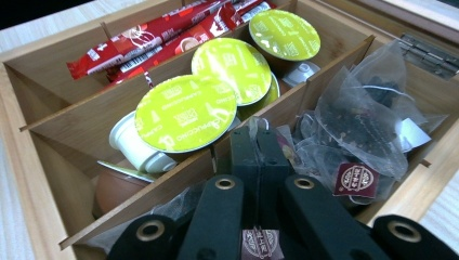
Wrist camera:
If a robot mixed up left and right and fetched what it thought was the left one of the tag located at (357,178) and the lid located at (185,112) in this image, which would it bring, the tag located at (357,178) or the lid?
The tag
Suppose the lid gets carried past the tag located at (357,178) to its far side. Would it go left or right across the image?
Right
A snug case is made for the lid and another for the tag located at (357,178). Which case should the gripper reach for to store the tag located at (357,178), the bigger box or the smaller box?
The smaller box
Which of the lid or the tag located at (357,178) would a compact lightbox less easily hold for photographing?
The lid
